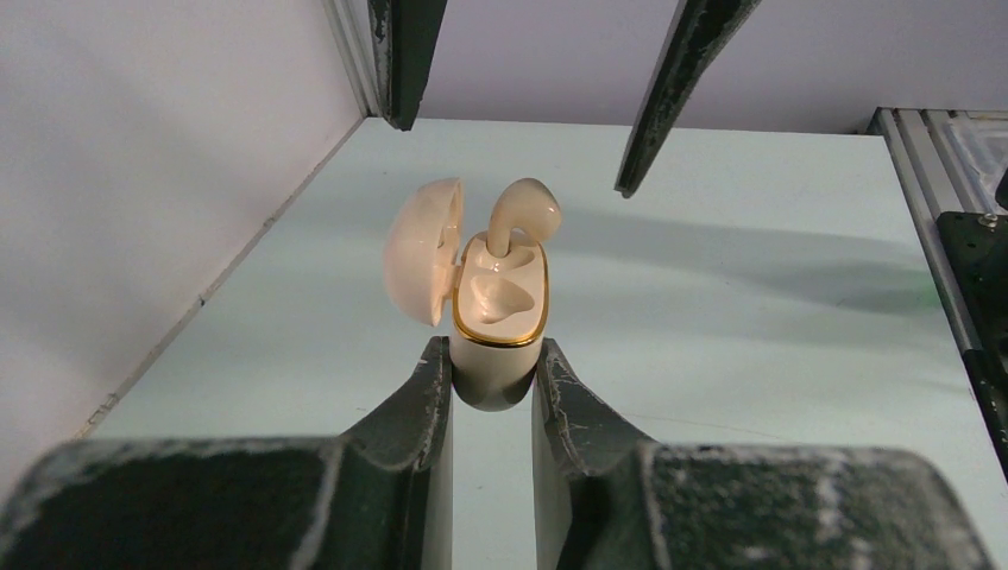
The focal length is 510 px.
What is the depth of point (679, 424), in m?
0.393
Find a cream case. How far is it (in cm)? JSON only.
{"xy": [495, 287], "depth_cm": 12.5}
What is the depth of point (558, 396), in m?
0.099
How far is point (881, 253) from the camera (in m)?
0.486
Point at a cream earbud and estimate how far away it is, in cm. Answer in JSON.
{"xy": [527, 208], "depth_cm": 12.7}
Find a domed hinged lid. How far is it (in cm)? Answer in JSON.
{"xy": [424, 234], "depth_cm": 11.3}
